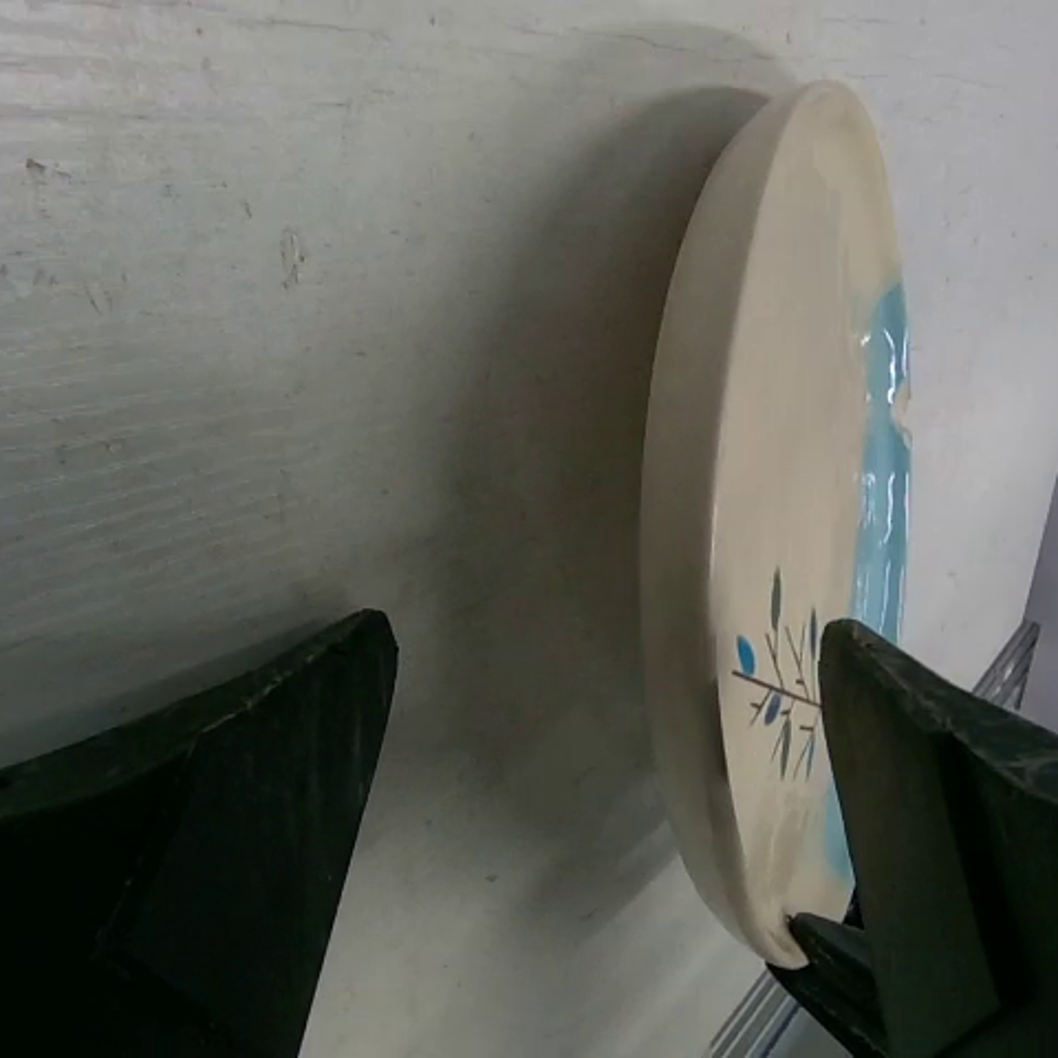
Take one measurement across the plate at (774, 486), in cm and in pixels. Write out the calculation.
Actual span ≈ 18.0 cm
Edge pixels: (774, 102), (774, 962)
Apparent span = 962 − 102 = 860 px
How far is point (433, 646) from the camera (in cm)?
17.3
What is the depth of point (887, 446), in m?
0.291
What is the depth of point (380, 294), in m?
0.140
